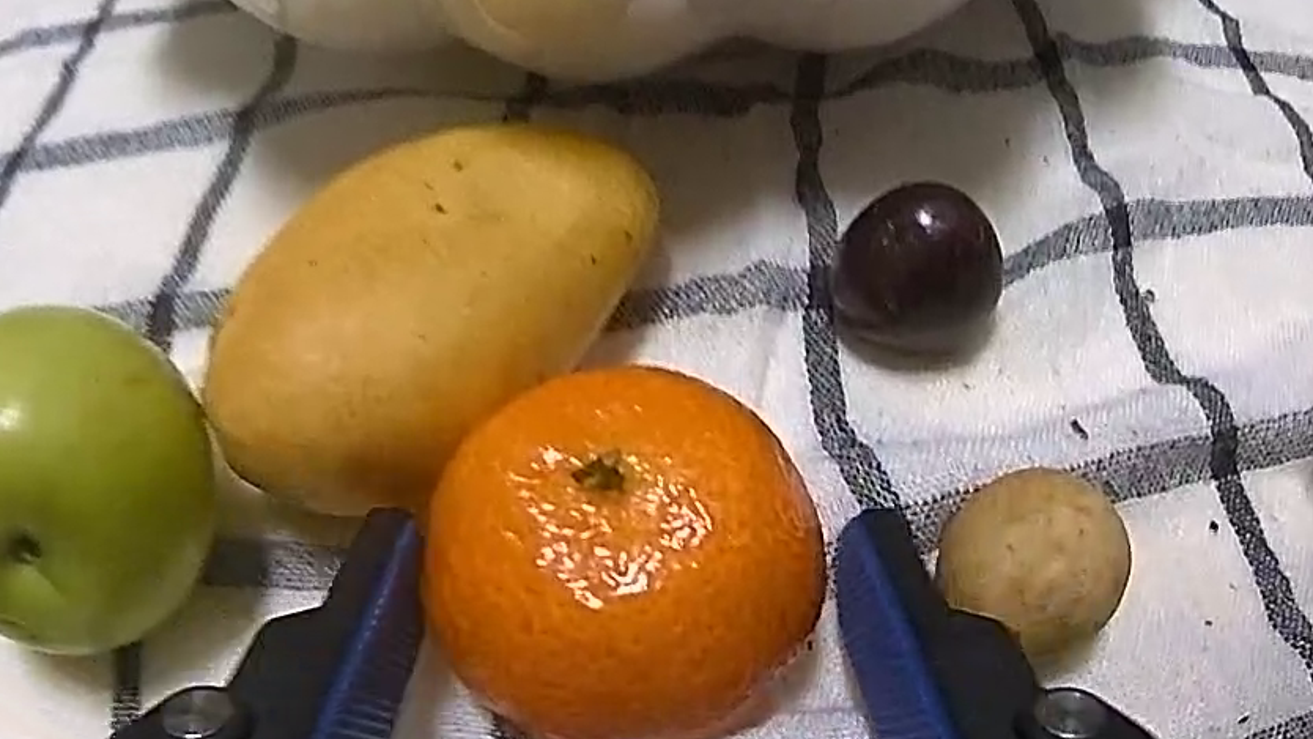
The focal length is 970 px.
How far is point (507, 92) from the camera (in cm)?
19.6
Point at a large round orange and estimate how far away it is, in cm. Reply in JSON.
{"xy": [624, 557], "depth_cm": 9.8}
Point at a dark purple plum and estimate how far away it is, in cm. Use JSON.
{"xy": [915, 265], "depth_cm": 14.3}
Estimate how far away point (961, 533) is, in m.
0.117
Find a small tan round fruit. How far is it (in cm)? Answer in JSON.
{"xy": [1033, 557], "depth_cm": 11.0}
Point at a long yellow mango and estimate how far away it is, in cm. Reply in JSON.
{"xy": [432, 312], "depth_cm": 12.2}
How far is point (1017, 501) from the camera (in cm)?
11.5
